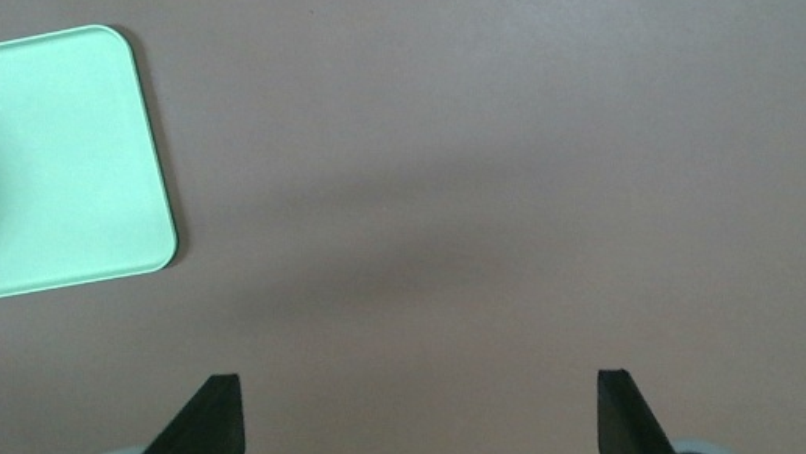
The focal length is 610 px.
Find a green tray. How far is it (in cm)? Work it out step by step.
Pixel: (63, 205)
Endpoints: (27, 39), (69, 284)
Size in the image = √((69 - 27)² + (284 - 39)²) = 249 px
Actual size ≈ 26.6 cm
Distance = focal length × actual size / size in the image = 610 × 26.6 / 249 = 65.2 cm
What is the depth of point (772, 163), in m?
0.61
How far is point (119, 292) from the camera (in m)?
0.66
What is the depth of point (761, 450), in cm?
65.3
